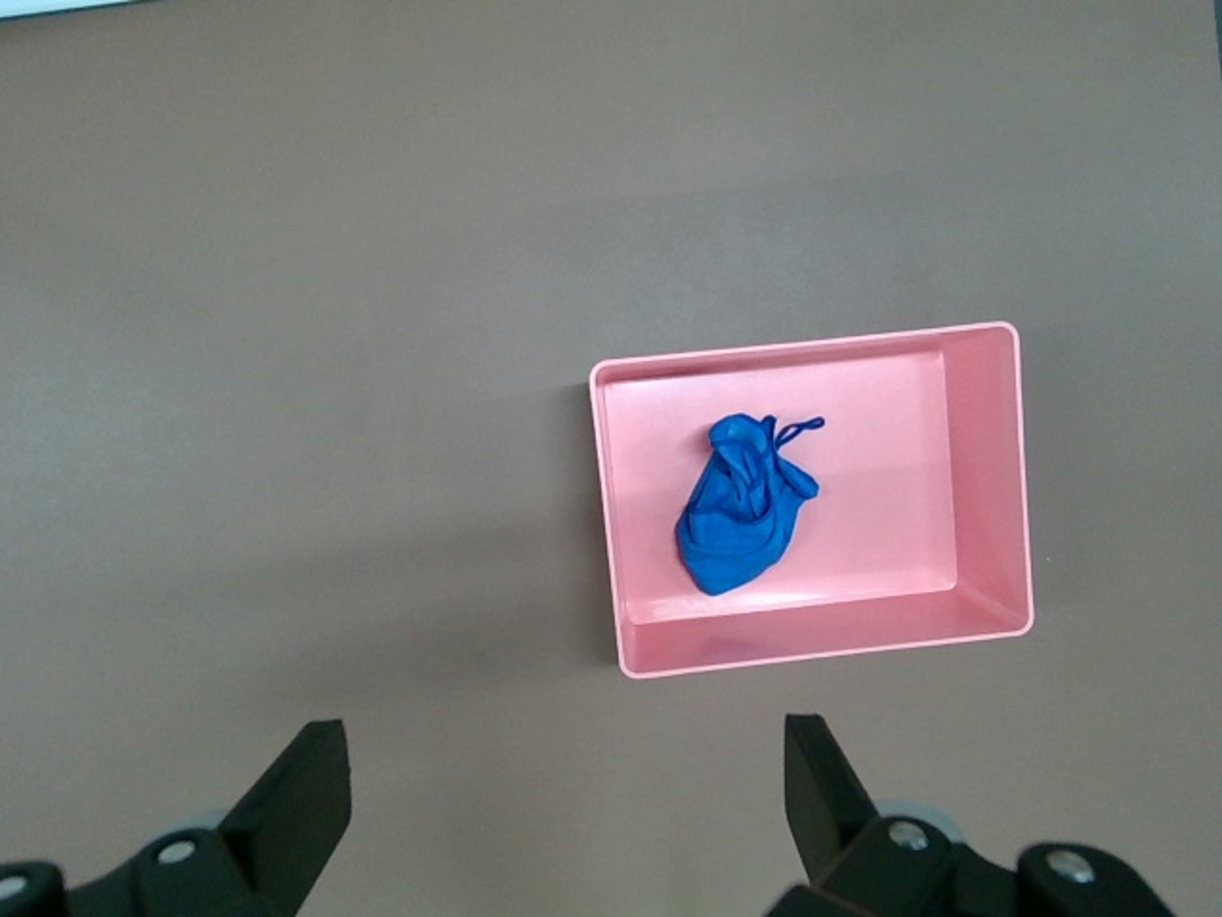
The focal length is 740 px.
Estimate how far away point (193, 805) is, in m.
0.655
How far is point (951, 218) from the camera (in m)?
0.623
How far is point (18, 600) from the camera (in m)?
0.637
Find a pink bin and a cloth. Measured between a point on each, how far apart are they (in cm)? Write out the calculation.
Pink bin: pixel (909, 549), depth ~ 64.9 cm
Cloth: pixel (749, 495), depth ~ 60.3 cm
Offset across the image ~ 15.8 cm
Depth offset = 64.9 - 60.3 = 4.6 cm
Distance = sqrt(offset across the image**2 + depth offset**2) = sqrt(15.8**2 + 4.6**2) = 16.5 cm
